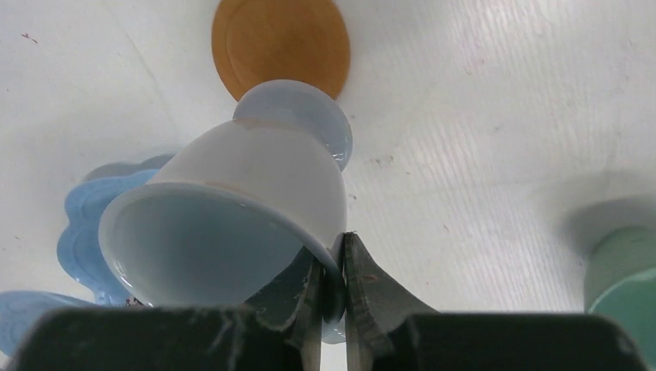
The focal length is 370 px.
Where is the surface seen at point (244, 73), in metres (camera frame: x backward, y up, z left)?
(-0.246, 0.074, 0.054)

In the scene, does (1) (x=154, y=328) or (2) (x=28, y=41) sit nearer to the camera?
(1) (x=154, y=328)

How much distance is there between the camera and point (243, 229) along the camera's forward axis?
16.0cm

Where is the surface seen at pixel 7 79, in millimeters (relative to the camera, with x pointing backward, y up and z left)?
(-298, 83, 252)

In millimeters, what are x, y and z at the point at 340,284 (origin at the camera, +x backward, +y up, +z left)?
(-91, -25, -3)

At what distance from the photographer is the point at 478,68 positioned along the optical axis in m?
0.216

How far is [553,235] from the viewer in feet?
0.843

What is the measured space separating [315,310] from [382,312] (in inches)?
0.53

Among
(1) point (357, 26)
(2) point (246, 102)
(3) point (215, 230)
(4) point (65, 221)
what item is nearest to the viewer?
(3) point (215, 230)

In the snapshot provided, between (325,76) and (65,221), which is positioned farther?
(65,221)

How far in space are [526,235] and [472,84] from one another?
11.9 centimetres

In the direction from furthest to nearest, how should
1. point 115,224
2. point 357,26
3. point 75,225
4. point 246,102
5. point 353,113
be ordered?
point 75,225
point 353,113
point 357,26
point 246,102
point 115,224

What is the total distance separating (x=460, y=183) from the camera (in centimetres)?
25.4

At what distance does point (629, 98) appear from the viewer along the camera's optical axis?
0.205 m

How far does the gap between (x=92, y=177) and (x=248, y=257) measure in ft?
0.800

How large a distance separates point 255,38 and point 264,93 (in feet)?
0.204

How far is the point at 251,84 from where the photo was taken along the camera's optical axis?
0.249m

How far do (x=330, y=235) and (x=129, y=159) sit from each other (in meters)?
0.250

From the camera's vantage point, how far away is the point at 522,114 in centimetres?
22.3

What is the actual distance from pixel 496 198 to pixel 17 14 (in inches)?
14.14

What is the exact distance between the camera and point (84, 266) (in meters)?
0.367

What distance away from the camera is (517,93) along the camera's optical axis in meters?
0.218

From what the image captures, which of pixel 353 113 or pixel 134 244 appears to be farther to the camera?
pixel 353 113
